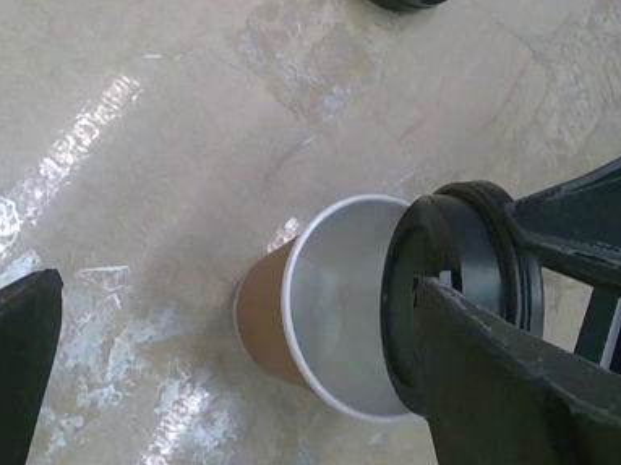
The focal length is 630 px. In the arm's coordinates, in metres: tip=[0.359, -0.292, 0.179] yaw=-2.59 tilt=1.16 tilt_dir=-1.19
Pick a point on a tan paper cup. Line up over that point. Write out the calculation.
Tan paper cup: at (307, 308)
Spot straight below the gripper: (118, 331)
Offset right in the image ≈ 0.100 m
Offset up in the image ≈ 0.014 m
Image right, in the arm's axes = (cos(yaw), sin(yaw)) = (cos(-2.59), sin(-2.59)) = (-0.852, -0.524)
Image up, in the arm's axes = (-sin(yaw), cos(yaw)) = (0.524, -0.852)
Move = offset right × image right + offset up × image up = 0.100 × (-0.852, -0.524) + 0.014 × (0.524, -0.852) = (-0.078, -0.064) m
New position = tip + move = (0.359, -0.292) + (-0.078, -0.064) = (0.281, -0.356) m
Distance to move = √((-0.078)² + (-0.064)²) = 0.101 m
Lined up to begin with (within 0.02 m)? 0.101 ≥ 0.02, so no
